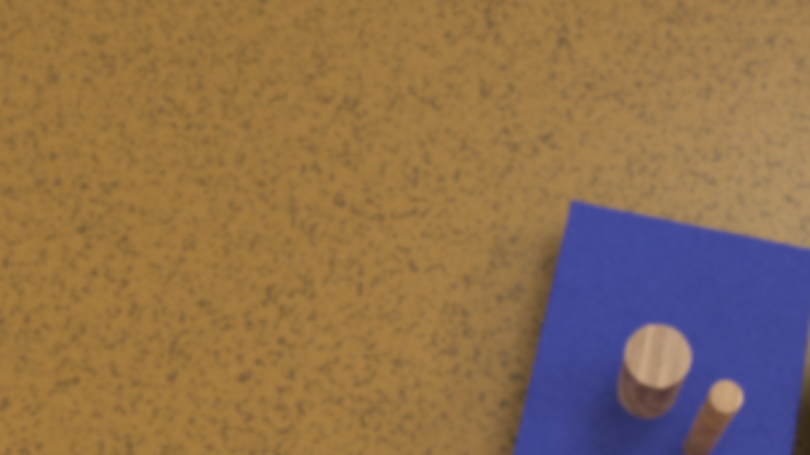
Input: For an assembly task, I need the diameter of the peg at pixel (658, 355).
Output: 0.02 metres
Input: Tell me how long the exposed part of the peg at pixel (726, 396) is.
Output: 0.06 metres
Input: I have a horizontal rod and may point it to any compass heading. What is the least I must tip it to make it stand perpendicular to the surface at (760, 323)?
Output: 90°
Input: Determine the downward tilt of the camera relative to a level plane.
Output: 67°
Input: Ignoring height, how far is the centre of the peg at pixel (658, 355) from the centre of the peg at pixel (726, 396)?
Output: 0.02 metres
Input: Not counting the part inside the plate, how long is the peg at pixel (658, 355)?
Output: 0.04 metres
